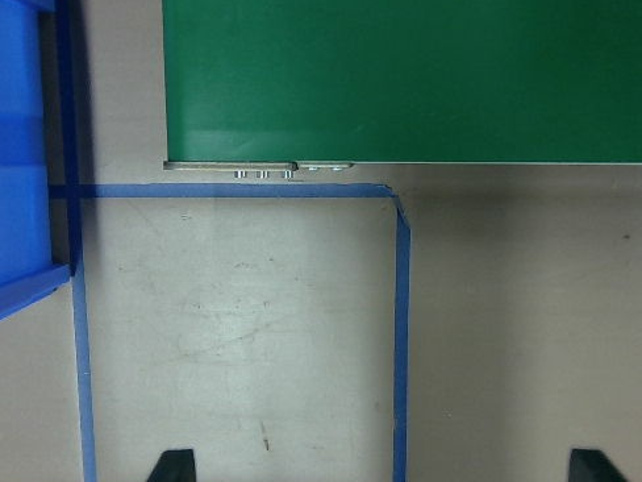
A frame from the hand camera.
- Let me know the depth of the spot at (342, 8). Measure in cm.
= 35.2
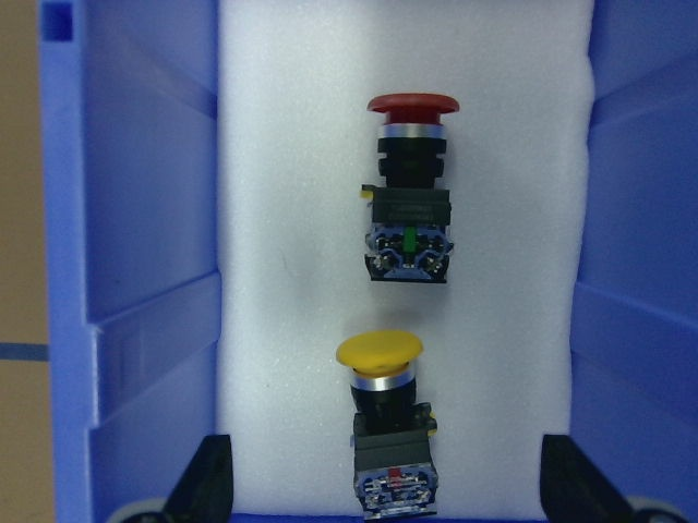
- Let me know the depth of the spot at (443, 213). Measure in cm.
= 20.8
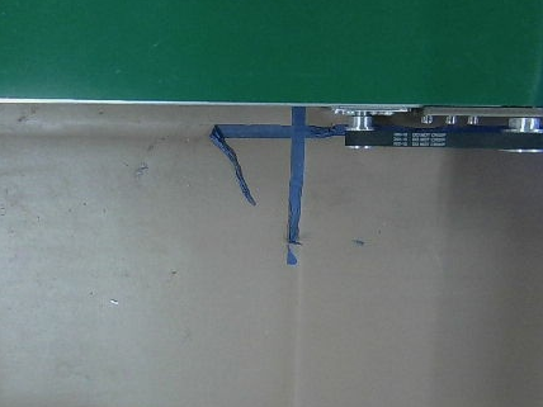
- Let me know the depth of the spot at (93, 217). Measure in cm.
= 44.8
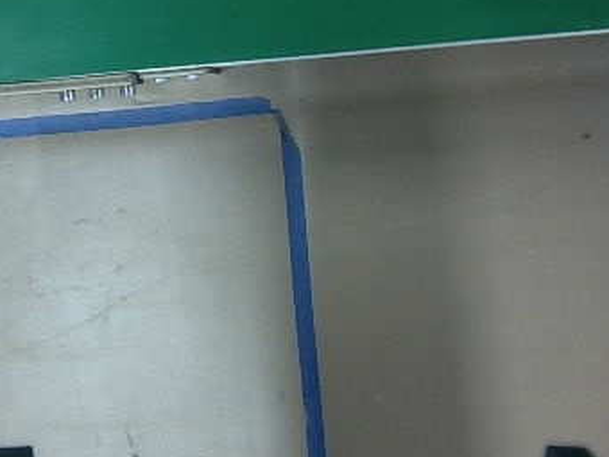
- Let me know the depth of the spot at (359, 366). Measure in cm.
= 47.3
